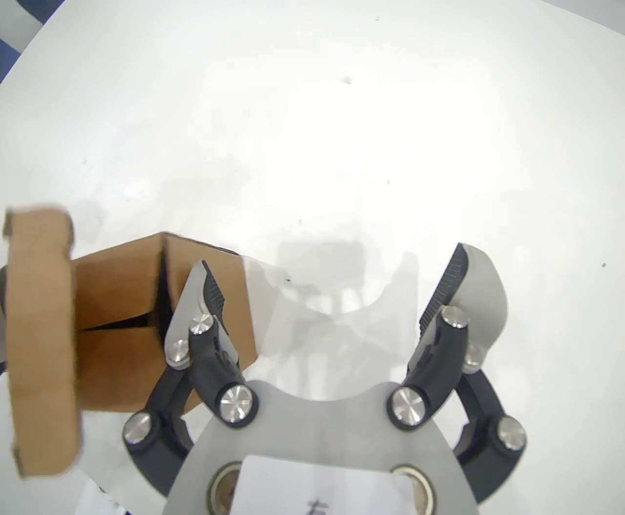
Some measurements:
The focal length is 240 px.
Seen from the camera, the surface at (277, 239) lies at a depth of 18.9 centimeters.
The distance of the surface at (429, 37) from the surface at (568, 437) is about 33.8 centimeters.
The surface at (106, 186) lies at roughly 21.8 centimeters from the camera.
In this image, the depth of the surface at (76, 124) is roughly 24.2 centimeters.
In camera coordinates, the surface at (568, 437) has a depth of 14.0 centimeters.
Of the surface at (308, 311) and the surface at (346, 430), the camera is farther from the surface at (308, 311).
